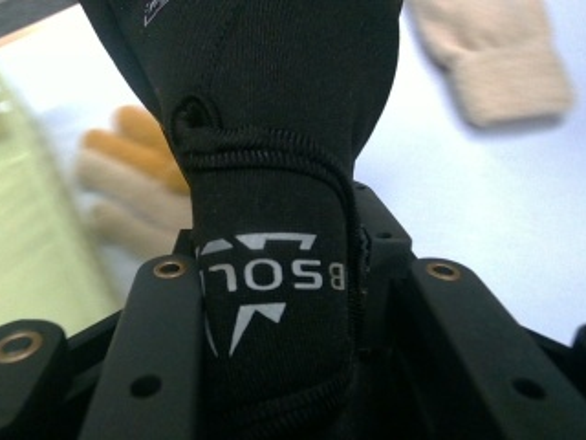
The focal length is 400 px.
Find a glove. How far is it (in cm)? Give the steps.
Pixel: (486, 35)
Edge pixels: (448, 69), (551, 34)
Apparent size = sqrt((551 - 448)**2 + (69 - 34)**2) = 109 px
Physical size ~ 7.7 cm
Depth = focal length * physical size / apparent size = 400 * 7.7 / 109 = 28.3 cm
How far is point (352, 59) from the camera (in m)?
0.087
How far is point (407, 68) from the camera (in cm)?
29.8
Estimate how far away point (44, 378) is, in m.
0.056
